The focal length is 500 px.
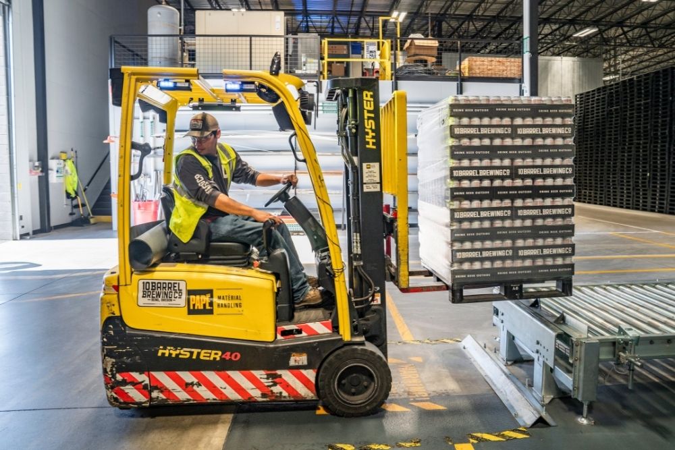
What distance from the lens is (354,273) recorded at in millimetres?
3639

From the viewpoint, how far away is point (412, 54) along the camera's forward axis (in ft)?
47.3

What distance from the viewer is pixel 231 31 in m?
13.1

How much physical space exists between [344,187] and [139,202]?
27.5 feet

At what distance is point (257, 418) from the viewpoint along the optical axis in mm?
3555

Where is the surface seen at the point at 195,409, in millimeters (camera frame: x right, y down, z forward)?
(-1067, 1384, 3750)

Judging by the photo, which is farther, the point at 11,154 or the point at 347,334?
the point at 11,154

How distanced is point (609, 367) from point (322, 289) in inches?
104

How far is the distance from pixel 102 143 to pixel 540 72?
66.2 feet

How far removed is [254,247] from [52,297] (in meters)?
5.19

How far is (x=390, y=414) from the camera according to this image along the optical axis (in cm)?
357

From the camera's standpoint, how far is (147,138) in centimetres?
1148

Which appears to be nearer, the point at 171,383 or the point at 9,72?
the point at 171,383

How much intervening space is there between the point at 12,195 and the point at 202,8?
15034mm

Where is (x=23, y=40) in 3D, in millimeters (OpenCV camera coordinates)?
(-8316, -4877, 13211)

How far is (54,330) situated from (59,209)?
36.0 feet

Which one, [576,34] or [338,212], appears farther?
[576,34]

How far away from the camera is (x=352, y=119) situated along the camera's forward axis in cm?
348

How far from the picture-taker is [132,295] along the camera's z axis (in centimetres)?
328

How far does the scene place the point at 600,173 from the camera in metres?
22.3

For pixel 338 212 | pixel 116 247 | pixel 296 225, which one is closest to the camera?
pixel 296 225

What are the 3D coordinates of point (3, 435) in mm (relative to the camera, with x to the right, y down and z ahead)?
(-2279, 1438, 3408)

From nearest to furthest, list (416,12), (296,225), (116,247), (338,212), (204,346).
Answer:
(204,346)
(296,225)
(116,247)
(338,212)
(416,12)
